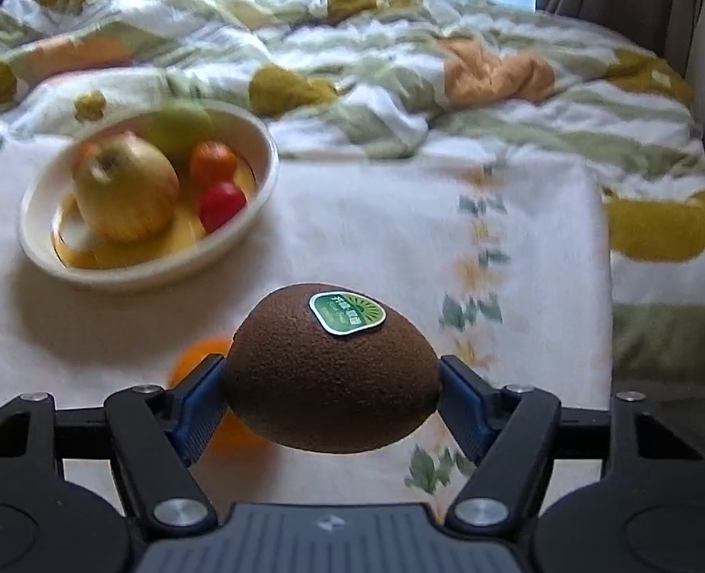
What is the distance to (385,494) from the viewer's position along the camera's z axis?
0.741 ft

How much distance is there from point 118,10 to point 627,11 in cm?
122.1

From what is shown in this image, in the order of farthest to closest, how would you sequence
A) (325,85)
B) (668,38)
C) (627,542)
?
1. (668,38)
2. (325,85)
3. (627,542)

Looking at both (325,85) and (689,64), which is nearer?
(325,85)

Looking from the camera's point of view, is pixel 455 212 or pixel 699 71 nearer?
pixel 455 212

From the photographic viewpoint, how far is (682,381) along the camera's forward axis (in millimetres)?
411

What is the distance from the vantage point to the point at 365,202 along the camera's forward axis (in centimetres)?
35.5

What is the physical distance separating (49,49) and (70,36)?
0.171 ft

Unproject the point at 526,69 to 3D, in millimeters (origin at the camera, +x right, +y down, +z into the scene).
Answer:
(303, -364, 784)

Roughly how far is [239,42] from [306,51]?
0.446 feet

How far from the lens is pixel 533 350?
0.885ft

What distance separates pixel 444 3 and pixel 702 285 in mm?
872

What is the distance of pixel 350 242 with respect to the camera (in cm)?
32.9

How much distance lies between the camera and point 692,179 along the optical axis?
608 mm

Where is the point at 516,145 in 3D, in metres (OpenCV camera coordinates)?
(0.245, -0.206, 0.714)

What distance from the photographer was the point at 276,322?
12.0 centimetres

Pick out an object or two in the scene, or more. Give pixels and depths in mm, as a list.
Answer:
- fruit bowl (247, 219): 299 mm

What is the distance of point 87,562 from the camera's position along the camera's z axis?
0.045 m
